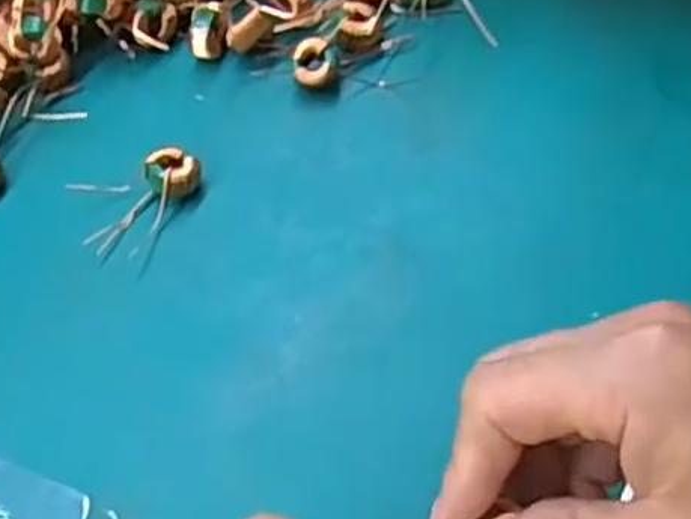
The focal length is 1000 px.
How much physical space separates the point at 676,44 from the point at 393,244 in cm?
15.3

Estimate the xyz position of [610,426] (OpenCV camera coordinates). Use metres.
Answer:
(0.064, 0.040, 0.244)

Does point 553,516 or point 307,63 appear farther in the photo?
point 307,63

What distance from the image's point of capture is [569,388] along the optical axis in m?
0.246

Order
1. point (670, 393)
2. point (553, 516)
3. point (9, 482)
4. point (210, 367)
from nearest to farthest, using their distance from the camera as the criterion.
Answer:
point (670, 393)
point (553, 516)
point (9, 482)
point (210, 367)

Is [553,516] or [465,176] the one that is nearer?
[553,516]

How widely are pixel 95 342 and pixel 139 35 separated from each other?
0.484 ft

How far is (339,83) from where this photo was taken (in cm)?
43.5

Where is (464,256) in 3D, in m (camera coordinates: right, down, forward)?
(0.045, -0.001, 0.386)

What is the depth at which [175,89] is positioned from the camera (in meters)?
0.443

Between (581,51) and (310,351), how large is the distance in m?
0.179

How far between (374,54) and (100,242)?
146 mm

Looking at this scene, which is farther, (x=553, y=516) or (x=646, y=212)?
(x=646, y=212)

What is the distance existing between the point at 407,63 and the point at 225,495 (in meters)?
0.205

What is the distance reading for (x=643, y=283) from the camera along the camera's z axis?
14.52 inches

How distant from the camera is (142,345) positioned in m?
0.377

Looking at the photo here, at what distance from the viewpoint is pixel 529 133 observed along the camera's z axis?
41.6 cm

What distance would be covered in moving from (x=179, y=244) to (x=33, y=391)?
3.24 inches

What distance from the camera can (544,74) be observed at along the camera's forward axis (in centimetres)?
43.2

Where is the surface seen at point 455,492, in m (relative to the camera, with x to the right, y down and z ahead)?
(0.029, 0.062, 0.268)

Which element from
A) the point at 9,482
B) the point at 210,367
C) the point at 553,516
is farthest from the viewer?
the point at 210,367

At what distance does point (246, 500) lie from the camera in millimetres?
346

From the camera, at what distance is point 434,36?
44.7 cm
